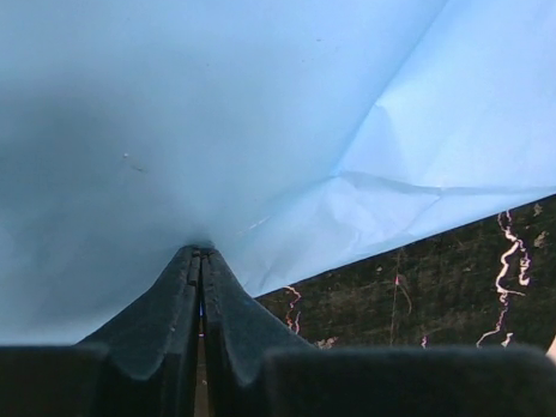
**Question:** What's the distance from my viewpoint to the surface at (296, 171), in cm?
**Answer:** ~14.5 cm

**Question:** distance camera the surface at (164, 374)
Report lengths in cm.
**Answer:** ~6.0 cm

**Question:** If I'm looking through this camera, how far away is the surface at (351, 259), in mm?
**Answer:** ~163 mm

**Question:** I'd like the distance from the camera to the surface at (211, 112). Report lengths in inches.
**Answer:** ~5.0 in

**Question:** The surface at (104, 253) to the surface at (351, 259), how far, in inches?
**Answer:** ~2.9 in

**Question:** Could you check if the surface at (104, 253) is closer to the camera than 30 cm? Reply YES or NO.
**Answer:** YES

